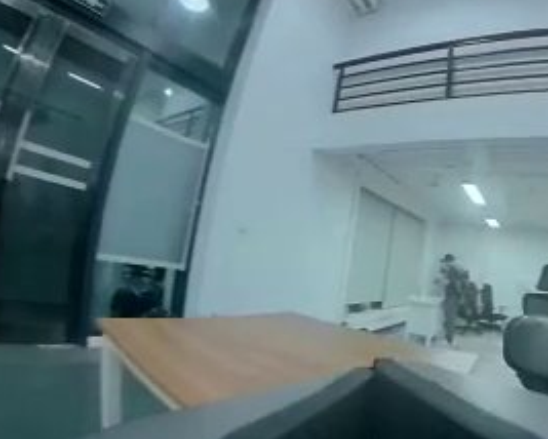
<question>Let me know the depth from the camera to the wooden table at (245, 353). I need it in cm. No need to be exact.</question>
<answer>~90 cm</answer>
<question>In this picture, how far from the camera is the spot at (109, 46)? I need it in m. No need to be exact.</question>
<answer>~2.30 m</answer>
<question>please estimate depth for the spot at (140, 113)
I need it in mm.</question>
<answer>~2614 mm</answer>
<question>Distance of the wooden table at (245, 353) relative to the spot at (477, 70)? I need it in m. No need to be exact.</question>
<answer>~3.27 m</answer>
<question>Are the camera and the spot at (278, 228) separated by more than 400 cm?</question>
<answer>Nope</answer>
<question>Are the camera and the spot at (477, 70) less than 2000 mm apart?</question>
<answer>Nope</answer>
